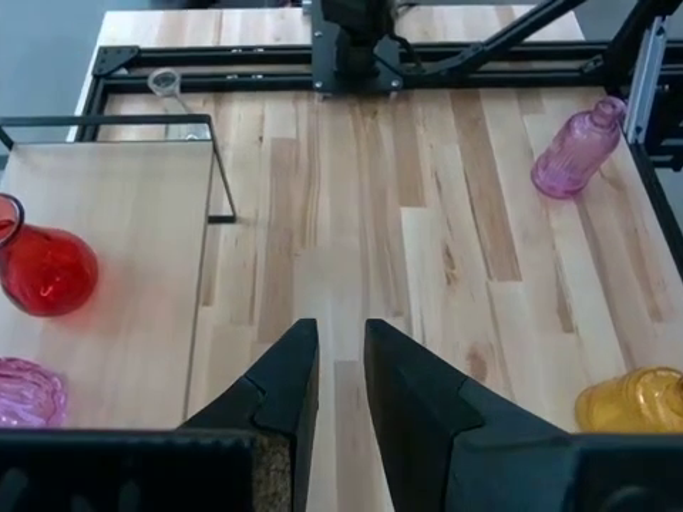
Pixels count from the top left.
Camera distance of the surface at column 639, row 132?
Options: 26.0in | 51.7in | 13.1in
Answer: 26.0in
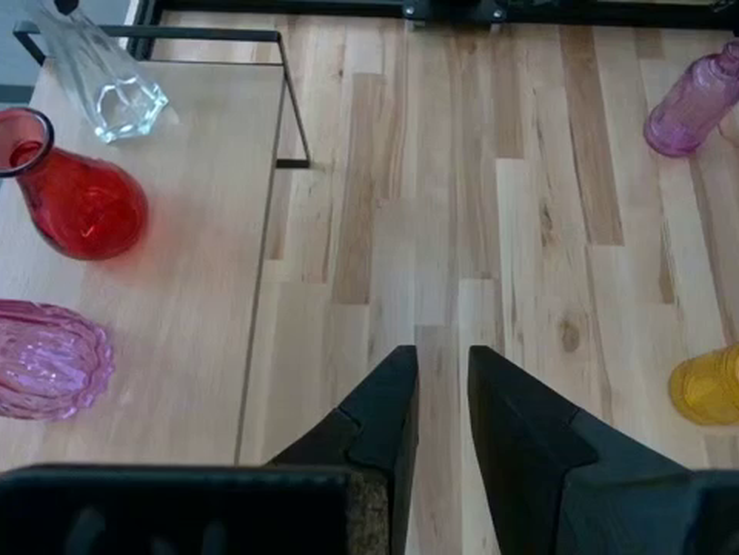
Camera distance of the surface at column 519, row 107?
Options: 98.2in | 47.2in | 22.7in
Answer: 22.7in
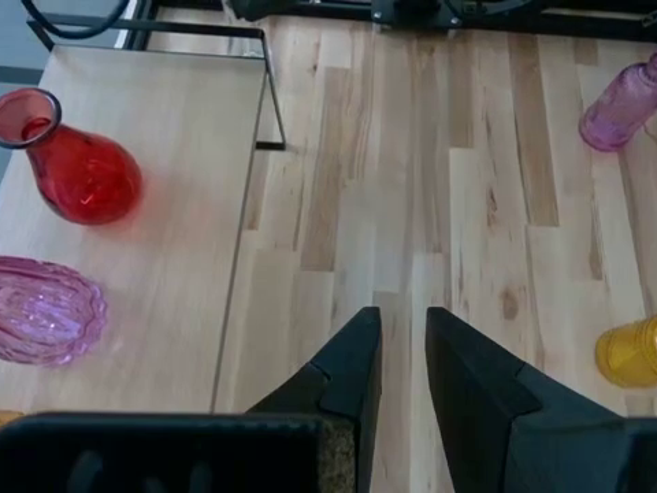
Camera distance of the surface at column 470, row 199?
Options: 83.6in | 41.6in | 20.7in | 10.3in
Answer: 20.7in
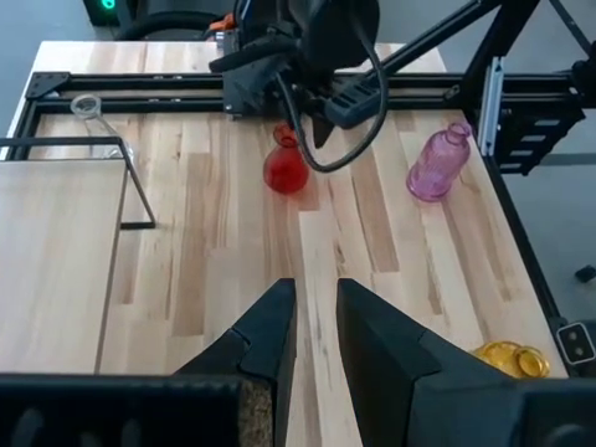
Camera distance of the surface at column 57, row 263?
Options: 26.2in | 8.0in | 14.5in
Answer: 14.5in
